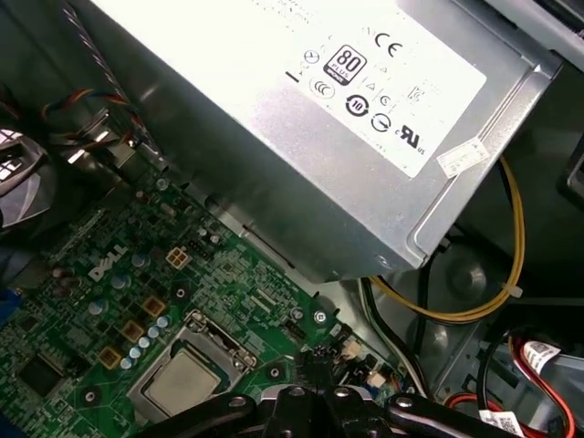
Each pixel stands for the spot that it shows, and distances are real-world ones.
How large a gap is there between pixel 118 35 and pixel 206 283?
0.501 feet

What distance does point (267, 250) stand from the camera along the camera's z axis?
0.241 metres

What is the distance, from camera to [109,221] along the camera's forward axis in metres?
0.227

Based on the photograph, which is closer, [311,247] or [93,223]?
[311,247]

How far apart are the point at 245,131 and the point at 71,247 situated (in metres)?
0.177

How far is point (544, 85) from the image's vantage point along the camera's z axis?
0.366 feet

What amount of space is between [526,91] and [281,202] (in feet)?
0.283

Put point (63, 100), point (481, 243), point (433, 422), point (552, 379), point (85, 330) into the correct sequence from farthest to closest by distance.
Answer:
point (481, 243), point (85, 330), point (552, 379), point (63, 100), point (433, 422)

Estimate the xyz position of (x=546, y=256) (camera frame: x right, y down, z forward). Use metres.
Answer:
(0.155, 0.021, 0.219)

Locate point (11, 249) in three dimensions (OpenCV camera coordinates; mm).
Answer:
(-131, 12, 167)

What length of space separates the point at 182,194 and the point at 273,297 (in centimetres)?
8.9

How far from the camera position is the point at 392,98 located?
0.342 ft

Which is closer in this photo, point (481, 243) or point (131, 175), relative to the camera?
point (131, 175)

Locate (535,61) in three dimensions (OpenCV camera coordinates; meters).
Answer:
(0.076, -0.051, 0.112)

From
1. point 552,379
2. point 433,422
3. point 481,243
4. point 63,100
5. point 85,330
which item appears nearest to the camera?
point 433,422

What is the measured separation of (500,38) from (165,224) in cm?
19.7

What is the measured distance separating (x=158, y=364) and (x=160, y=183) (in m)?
0.112

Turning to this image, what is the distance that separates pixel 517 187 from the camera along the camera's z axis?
0.188 meters

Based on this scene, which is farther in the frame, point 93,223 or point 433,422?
point 93,223

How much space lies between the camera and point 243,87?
0.328ft

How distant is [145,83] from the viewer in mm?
128

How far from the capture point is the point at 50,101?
15.7 cm

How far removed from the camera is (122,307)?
21.7cm
